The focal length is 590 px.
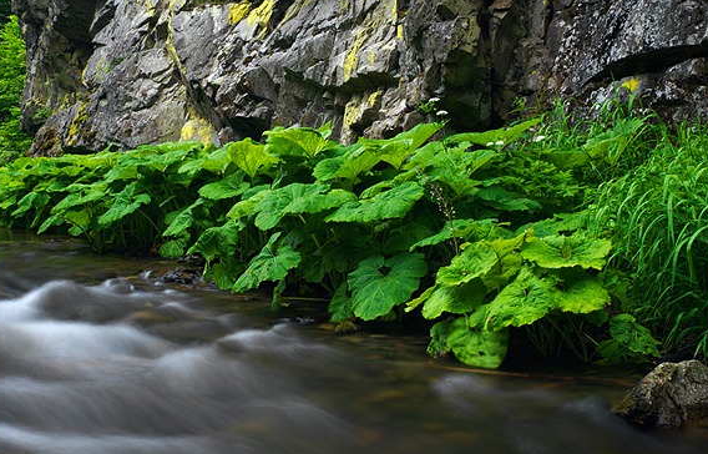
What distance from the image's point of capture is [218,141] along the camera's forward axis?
11.5m

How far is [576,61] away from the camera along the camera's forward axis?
7061mm

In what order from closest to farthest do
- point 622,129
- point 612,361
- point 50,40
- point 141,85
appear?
point 612,361 < point 622,129 < point 141,85 < point 50,40

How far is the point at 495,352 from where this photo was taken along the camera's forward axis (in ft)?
9.37

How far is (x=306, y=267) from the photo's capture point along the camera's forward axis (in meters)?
3.80

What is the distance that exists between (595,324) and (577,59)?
189 inches

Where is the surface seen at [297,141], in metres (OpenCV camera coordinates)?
(-0.42, -0.61, 4.12)

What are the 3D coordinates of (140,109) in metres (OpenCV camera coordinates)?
(-5.02, -2.76, 12.94)

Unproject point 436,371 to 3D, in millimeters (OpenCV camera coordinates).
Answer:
(351, 644, 2873)

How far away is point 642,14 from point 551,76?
120 cm

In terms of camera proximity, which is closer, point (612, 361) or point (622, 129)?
point (612, 361)

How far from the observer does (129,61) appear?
13.5 meters

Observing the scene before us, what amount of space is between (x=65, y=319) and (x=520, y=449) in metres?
2.71

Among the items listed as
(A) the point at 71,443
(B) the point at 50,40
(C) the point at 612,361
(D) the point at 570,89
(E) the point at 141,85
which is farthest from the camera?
(B) the point at 50,40

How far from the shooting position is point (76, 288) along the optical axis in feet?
13.8

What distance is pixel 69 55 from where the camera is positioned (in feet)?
55.9

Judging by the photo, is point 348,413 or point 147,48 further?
point 147,48

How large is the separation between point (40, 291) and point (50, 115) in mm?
15121

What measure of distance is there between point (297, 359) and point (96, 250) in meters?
3.98

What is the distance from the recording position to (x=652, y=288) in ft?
9.91

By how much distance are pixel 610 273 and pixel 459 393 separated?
3.31 ft

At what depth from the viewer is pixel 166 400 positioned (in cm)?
250

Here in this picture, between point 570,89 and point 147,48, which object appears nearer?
point 570,89
